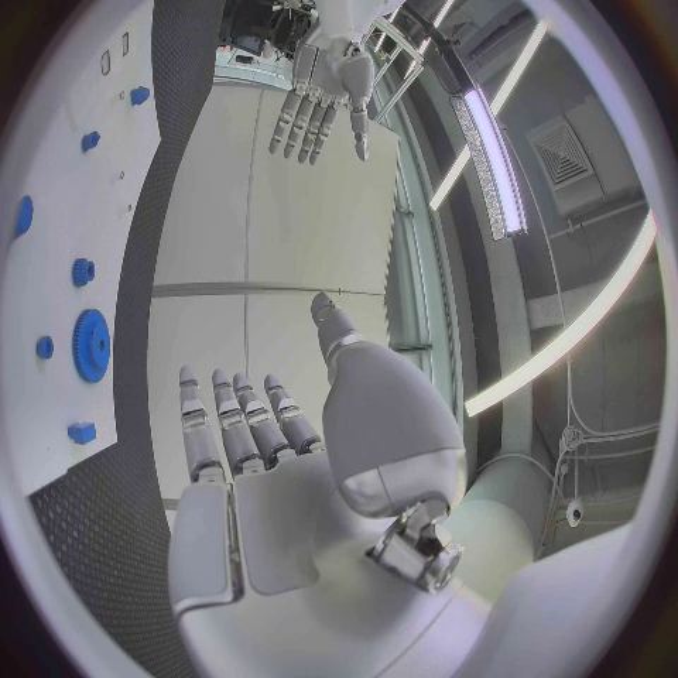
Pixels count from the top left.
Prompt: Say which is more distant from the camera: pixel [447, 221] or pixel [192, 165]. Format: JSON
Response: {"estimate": "pixel [447, 221]"}

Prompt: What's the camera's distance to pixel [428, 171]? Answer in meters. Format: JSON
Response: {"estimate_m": 1.79}

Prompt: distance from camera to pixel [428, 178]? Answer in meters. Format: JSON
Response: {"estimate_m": 1.80}

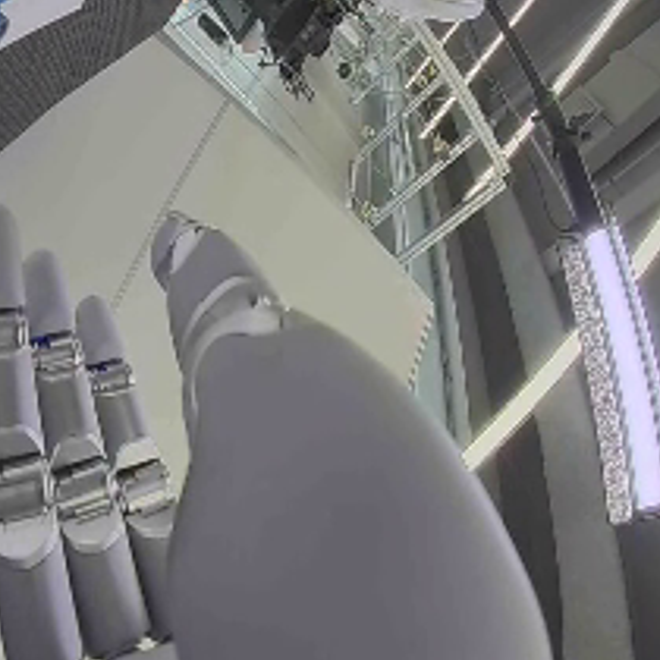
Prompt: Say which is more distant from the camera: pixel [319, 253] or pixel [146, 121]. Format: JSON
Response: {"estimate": "pixel [319, 253]"}

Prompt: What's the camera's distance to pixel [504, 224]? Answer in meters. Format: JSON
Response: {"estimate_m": 3.12}

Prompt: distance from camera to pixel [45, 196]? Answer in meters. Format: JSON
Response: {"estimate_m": 0.90}

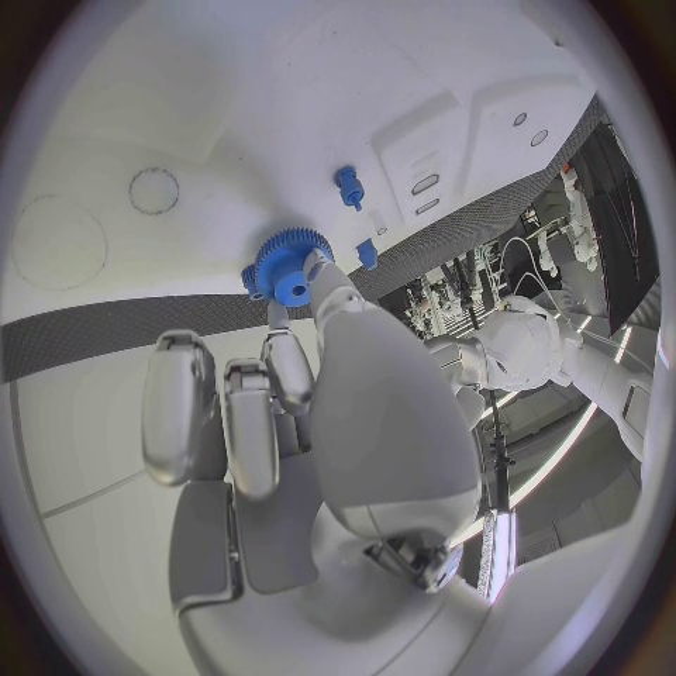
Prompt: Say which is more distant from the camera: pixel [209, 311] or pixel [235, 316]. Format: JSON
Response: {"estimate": "pixel [235, 316]"}

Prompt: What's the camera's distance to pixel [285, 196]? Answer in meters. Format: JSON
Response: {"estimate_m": 0.10}

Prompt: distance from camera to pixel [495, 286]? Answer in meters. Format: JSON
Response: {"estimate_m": 3.14}

